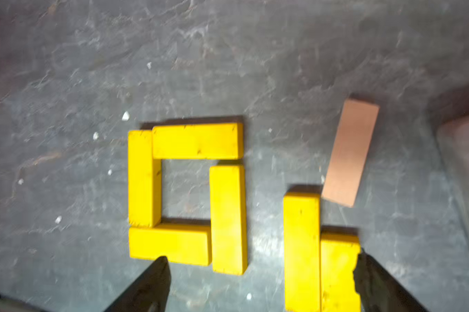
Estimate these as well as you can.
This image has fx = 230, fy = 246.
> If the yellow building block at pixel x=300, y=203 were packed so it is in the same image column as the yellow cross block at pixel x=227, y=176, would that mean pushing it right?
no
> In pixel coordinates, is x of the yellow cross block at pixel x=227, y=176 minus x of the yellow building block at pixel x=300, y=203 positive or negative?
negative
